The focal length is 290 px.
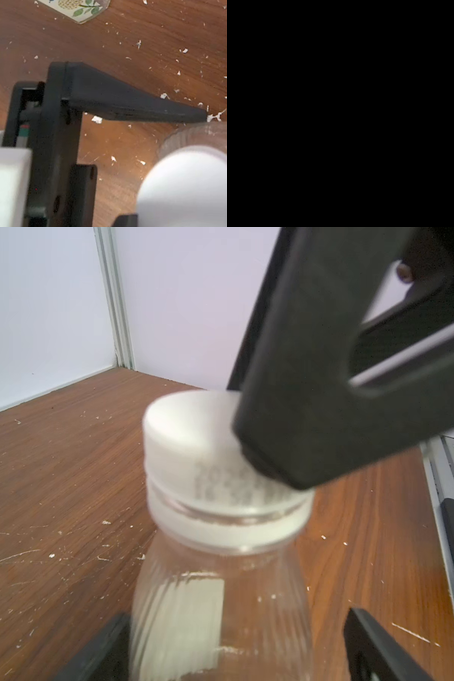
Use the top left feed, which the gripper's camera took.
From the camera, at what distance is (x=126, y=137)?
341 millimetres

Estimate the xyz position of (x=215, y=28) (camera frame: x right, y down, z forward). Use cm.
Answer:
(11.3, -8.7, 30.0)

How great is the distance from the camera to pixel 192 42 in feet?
1.02

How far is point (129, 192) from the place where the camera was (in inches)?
13.11

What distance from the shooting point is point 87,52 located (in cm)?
37.7

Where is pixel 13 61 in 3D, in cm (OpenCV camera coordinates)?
(-12.9, -7.0, 43.2)

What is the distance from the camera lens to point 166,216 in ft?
0.34

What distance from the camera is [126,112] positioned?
0.17 metres

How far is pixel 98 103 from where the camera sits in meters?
0.17

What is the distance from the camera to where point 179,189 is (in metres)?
0.10

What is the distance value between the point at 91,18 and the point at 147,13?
78mm

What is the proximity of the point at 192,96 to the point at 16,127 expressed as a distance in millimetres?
194

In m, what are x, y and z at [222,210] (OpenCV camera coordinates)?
(0.037, 0.030, 0.099)

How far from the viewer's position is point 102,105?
0.17 meters
